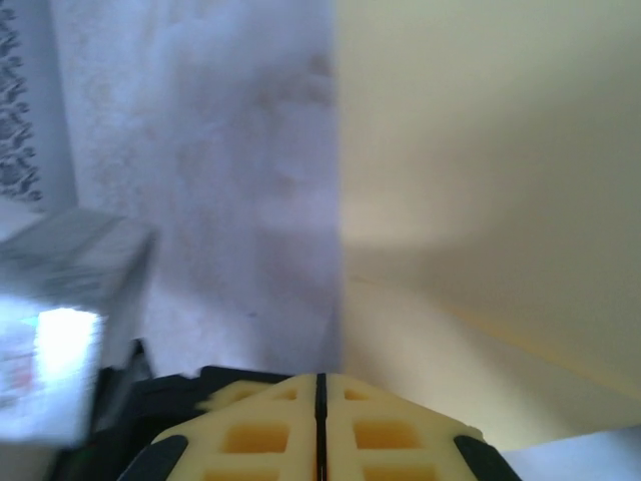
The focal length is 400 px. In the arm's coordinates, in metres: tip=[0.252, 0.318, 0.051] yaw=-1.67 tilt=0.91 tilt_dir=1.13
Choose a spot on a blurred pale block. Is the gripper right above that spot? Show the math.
Blurred pale block: pixel (60, 341)
Where the gripper would land: (430, 343)
Offset right in the picture: about -0.026 m
Offset up in the picture: about 0.019 m
Picture right, in the arm's axes = (cos(yaw), sin(yaw)) = (cos(-1.67), sin(-1.67)) = (-0.099, -0.995)
Picture up, in the arm's axes = (-sin(yaw), cos(yaw)) = (0.995, -0.099)
Move = offset right * picture right + offset up * picture up = -0.026 * (-0.099, -0.995) + 0.019 * (0.995, -0.099) = (0.021, 0.024) m
Target = tip + move = (0.252, 0.318) + (0.021, 0.024) = (0.273, 0.342) m
Distance to move = sqrt(0.021^2 + 0.024^2) = 0.032 m
Lined up (within 0.02 m)? 0.032 >= 0.02, so no
